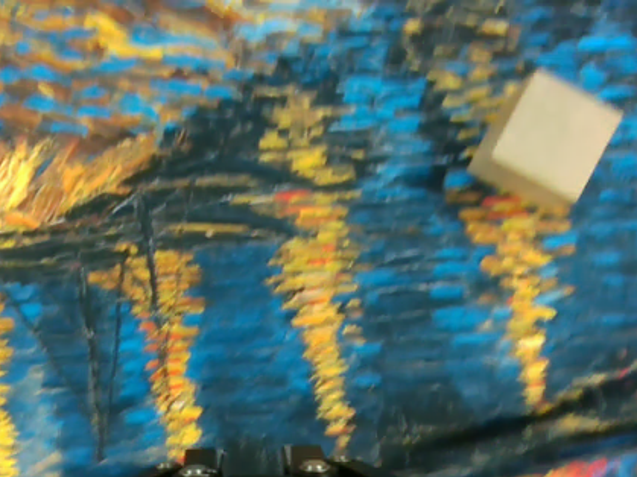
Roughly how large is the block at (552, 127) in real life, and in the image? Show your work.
Actual size ≈ 7.4 cm
Edges: (517, 194), (574, 87)
Size in pixels = √((574 - 517)² + (194 - 87)²) = 121 px
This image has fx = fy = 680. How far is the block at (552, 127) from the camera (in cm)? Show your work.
Distance from the camera = focal length · actual size / size in pixels = 680 · 7.4 / 121 = 41.6 cm
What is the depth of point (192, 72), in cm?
49.4
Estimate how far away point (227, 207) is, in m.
0.494
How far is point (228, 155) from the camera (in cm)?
49.3
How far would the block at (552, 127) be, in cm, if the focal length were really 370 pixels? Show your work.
Distance from the camera = focal length · actual size / size in pixels = 370 · 7.4 / 121 = 22.6 cm
